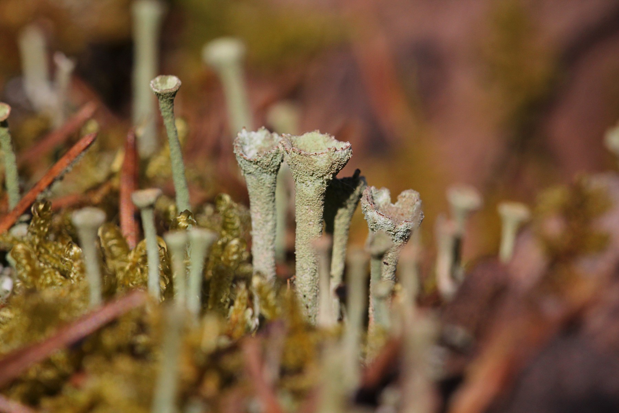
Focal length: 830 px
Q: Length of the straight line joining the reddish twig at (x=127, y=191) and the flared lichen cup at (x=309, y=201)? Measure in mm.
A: About 25 millimeters.
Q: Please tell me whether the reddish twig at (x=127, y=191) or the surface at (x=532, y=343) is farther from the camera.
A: The reddish twig at (x=127, y=191).
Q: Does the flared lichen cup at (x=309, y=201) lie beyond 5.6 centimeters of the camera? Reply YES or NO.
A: YES.
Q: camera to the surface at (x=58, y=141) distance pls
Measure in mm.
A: About 104 millimeters.
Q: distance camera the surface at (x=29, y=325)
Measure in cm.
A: About 7.1 centimeters.
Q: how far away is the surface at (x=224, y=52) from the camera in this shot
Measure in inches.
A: About 4.8 inches.
